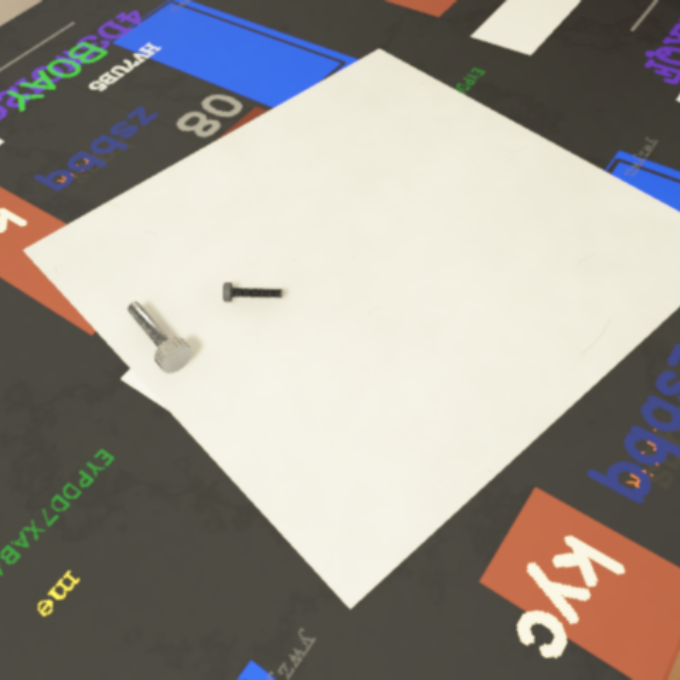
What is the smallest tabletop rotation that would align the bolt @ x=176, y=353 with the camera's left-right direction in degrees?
51°
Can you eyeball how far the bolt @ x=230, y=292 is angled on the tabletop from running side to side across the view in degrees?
2°
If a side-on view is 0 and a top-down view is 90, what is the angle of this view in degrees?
53°
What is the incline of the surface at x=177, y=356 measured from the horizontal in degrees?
89°
